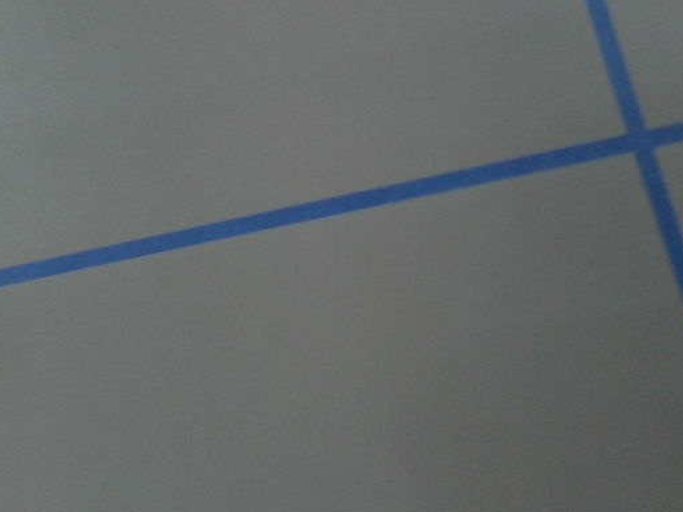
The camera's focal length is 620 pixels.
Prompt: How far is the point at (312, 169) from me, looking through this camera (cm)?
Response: 32.8 cm

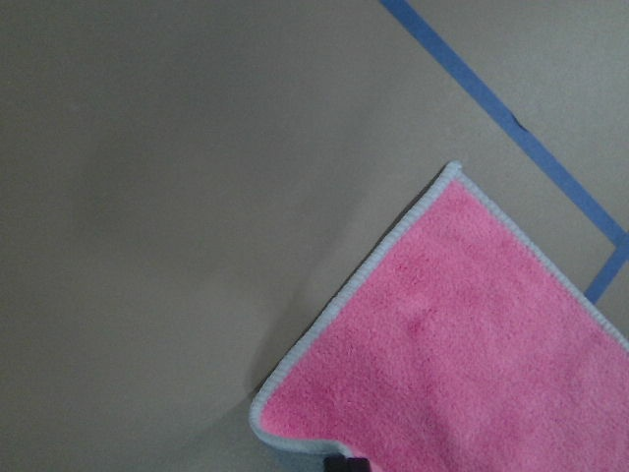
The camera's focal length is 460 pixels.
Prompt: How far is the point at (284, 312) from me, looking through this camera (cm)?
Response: 22.0 cm

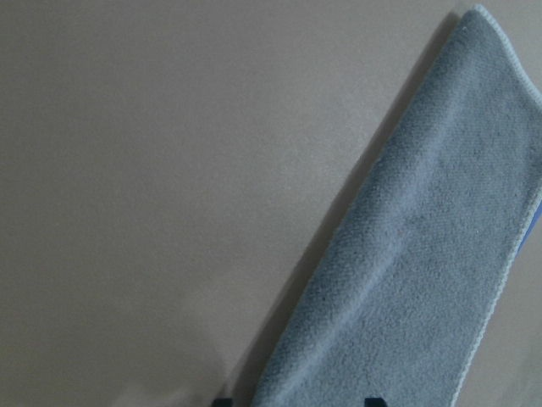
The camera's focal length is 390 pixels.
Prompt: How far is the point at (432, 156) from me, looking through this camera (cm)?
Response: 20.7 cm

